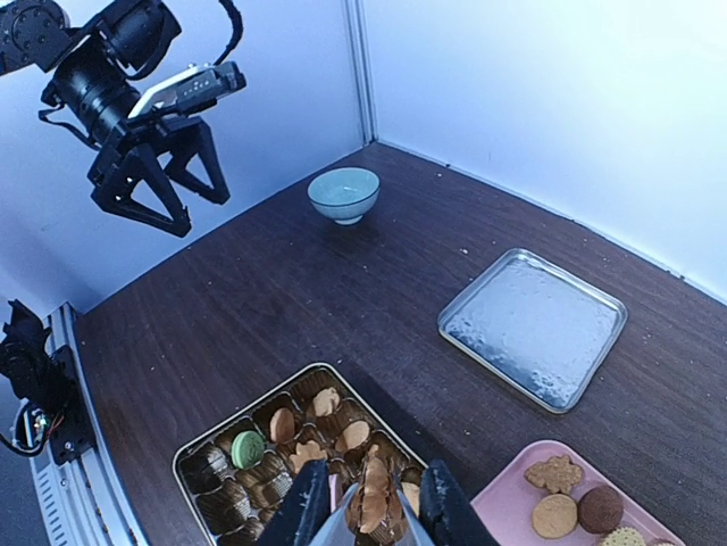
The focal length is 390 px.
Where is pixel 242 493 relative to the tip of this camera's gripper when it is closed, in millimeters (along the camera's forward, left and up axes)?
(188, 110, -136)

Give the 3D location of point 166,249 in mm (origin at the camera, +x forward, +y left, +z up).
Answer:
(647, 375, 39)

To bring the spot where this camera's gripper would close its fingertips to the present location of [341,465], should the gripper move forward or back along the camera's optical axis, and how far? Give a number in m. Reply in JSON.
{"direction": "forward", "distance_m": 0.204}

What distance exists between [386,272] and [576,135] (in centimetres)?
35.3

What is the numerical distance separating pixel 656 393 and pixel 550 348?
0.141m

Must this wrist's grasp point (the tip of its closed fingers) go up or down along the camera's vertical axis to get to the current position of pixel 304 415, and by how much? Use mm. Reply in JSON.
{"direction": "down", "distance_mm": 79}

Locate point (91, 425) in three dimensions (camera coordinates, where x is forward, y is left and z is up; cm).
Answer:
(36.7, 34.6, -19.4)

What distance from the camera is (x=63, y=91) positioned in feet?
0.779

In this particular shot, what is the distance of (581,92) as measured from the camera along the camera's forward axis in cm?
45.4

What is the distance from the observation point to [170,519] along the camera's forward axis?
29.3 centimetres

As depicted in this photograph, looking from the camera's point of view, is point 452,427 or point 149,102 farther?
point 452,427

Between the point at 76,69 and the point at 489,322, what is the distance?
0.498 metres

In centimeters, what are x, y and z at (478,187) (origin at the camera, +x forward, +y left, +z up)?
(64.8, -19.2, 14.6)

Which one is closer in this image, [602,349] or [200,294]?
[602,349]

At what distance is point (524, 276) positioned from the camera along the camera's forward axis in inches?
18.85

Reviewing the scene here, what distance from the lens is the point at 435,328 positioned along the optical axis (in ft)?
1.450

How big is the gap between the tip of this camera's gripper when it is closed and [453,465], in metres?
0.273

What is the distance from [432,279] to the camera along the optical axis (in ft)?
1.639

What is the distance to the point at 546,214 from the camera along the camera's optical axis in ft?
1.895

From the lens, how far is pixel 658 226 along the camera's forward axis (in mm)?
459

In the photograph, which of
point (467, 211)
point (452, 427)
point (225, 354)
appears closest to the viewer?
point (452, 427)

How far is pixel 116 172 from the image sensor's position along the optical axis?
0.238 m

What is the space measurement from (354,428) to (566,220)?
46.1 centimetres

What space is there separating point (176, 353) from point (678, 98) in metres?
0.731

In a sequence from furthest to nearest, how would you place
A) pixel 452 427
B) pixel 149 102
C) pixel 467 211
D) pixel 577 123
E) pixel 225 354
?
pixel 467 211 > pixel 577 123 > pixel 225 354 > pixel 452 427 > pixel 149 102

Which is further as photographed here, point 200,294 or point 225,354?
point 200,294

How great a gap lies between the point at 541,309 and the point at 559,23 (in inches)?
15.64
